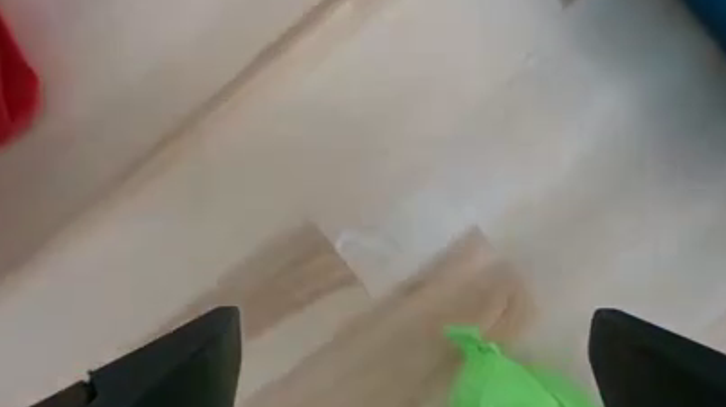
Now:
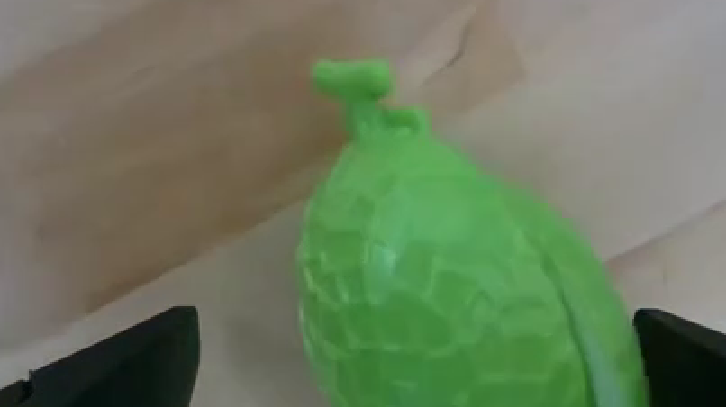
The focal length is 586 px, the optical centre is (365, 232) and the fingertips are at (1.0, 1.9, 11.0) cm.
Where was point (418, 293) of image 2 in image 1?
out of view
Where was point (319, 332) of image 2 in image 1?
out of view
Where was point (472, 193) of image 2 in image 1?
[523, 379]
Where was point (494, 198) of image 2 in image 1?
[533, 380]
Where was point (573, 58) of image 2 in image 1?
[568, 300]
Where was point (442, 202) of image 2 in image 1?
[510, 385]
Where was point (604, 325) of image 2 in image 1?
out of view
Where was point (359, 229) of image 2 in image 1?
[476, 401]
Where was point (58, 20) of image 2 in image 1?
[326, 330]
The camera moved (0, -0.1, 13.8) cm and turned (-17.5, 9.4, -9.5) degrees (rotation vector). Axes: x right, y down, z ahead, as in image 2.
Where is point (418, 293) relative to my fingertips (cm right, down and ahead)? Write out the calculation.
Same point in image 1: out of view, so can't triangulate
Estimated depth ≈ 8.6 cm
Right of the camera = (x − centre x) × depth ÷ focal length = (418 − 365) × 8.6 ÷ 586 = 0.8 cm
Down from the camera = (y − centre y) × depth ÷ focal length = (293 − 232) × 8.6 ÷ 586 = 0.9 cm
Offset = (right, down, depth) − fingertips = (0.8, 0.9, 8.6) − (1.0, 1.9, 11.0) = (-0.2, -1.0, -2.4) cm
Is that point where the fingertips would close? maybe
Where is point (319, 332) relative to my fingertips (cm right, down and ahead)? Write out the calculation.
Same point in image 1: out of view, so can't triangulate
Estimated depth ≈ 9.5 cm
Right of the camera = (x − centre x) × depth ÷ focal length = (319 − 365) × 9.5 ÷ 586 = -0.7 cm
Down from the camera = (y − centre y) × depth ÷ focal length = (332 − 232) × 9.5 ÷ 586 = 1.6 cm
Offset = (right, down, depth) − fingertips = (-0.7, 1.6, 9.5) − (1.0, 1.9, 11.0) = (-1.7, -0.3, -1.5) cm
Is that point where the fingertips would close? yes
